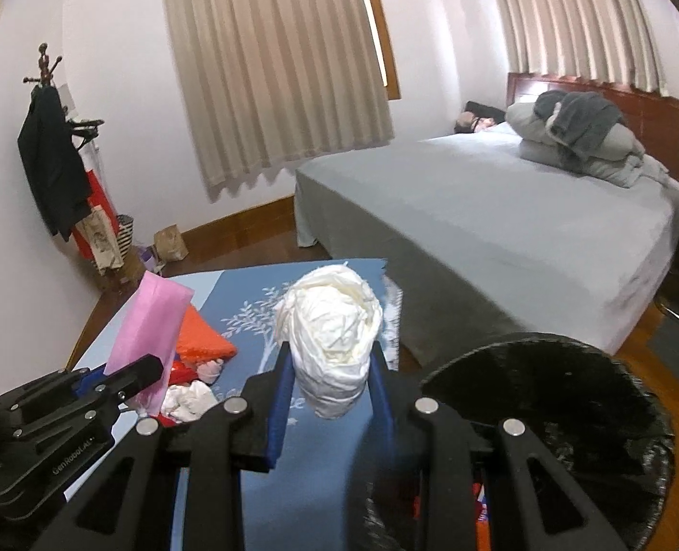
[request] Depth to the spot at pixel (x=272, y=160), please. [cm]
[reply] 201.2
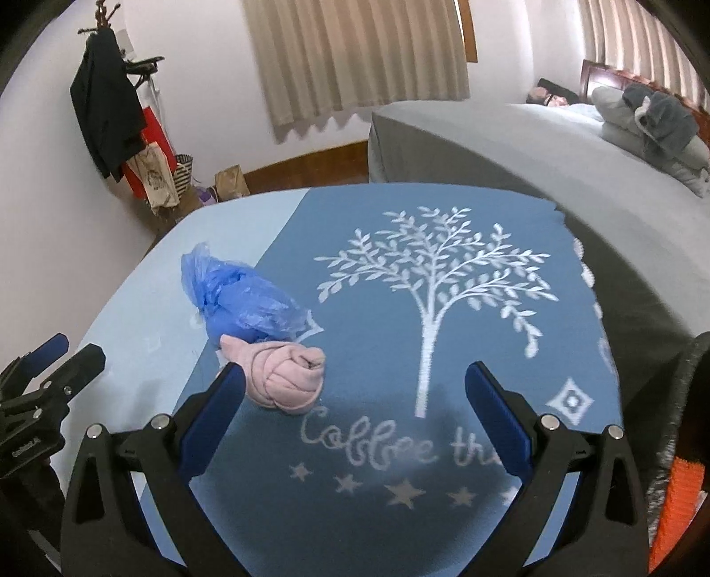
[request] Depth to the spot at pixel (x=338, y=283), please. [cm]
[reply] 22.2
